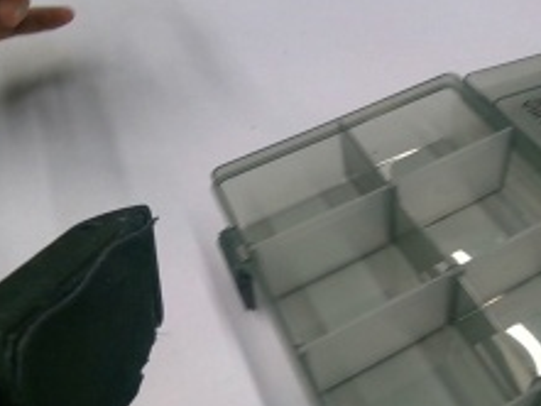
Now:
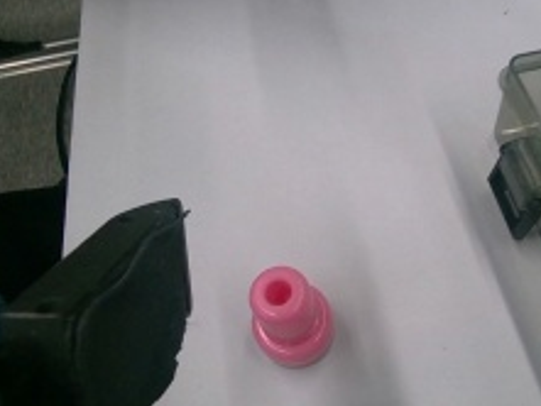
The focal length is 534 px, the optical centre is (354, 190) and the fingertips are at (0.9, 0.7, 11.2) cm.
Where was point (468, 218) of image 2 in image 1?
[217, 300]
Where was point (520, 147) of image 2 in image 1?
[224, 238]
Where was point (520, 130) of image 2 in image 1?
[226, 226]
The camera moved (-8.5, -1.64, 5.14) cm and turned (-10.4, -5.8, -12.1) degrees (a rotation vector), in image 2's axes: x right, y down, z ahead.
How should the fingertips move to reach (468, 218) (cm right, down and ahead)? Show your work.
Same point in image 1: (217, 300)
Lens distortion: small
With the camera's turn undone = (217, 300) rotated by (10.4, 5.8, 12.1) degrees = (266, 177)
Parallax in x = 266 − 468 = -202 px
Pixels from centre = 266 − 354 = -88 px
Depth = (focal length × move right − pixels from centre × move ahead) / parallax = (534 × (-8.5) − (-88) × 5.14) / (-202) = (-4539 − (-452.32)) / (-202) = -4086.68 / (-202) = 20.2 cm
Right of the camera = (x − centre x) × depth / focal length = (468 − 354) × 20.2 / 534 = 4.3 cm
Down from the camera = (y − centre y) × depth / focal length = (218 − 190) × 20.2 / 534 = 1.1 cm
From the fingertips = (right, down, depth) − fingertips = (4.3, 1.1, 20.2) − (0.9, 0.7, 11.2) = (3.4, 0.4, 9.0) cm
Between the fingers? no
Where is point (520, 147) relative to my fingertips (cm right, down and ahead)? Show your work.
Same point in image 1: (224, 238)
Lens distortion: small
With the camera's turn undone = (224, 238) rotated by (10.4, 5.8, 12.1) degrees = (283, 119)
Parallax in x = 283 − 520 = -237 px
Pixels from centre = 283 − 354 = -71 px
Depth = (focal length × move right − pixels from centre × move ahead) / parallax = (534 × (-8.5) − (-71) × 5.14) / (-237) = (-4539 − (-364.94)) / (-237) = -4174.06 / (-237) = 17.6 cm
Right of the camera = (x − centre x) × depth / focal length = (520 − 354) × 17.6 / 534 = 5.5 cm
Down from the camera = (y − centre y) × depth / focal length = (147 − 190) × 17.6 / 534 = -1.4 cm
From the fingertips = (right, down, depth) − fingertips = (5.5, -1.4, 17.6) − (0.9, 0.7, 11.2) = (4.6, -2.1, 6.4) cm
Between the fingers? no
